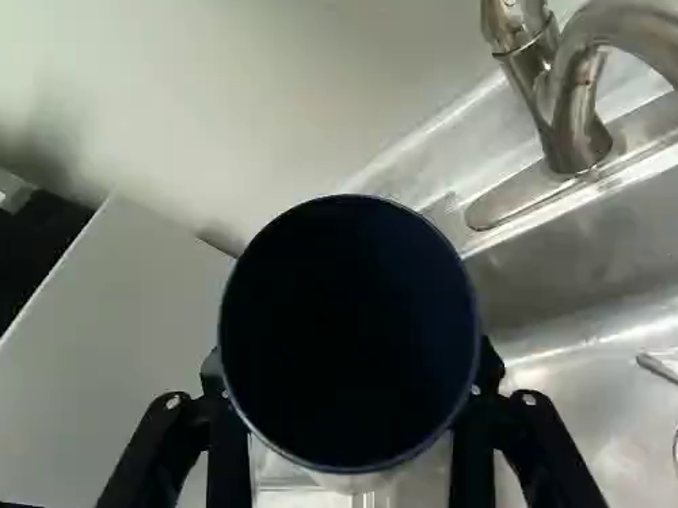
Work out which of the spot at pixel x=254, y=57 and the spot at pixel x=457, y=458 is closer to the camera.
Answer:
The spot at pixel x=457, y=458.
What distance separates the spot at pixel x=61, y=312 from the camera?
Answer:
35.5 centimeters.
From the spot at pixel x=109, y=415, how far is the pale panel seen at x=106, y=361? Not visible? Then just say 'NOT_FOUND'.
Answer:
5.7 centimeters.
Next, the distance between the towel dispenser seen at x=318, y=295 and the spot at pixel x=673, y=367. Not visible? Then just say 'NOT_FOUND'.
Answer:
NOT_FOUND
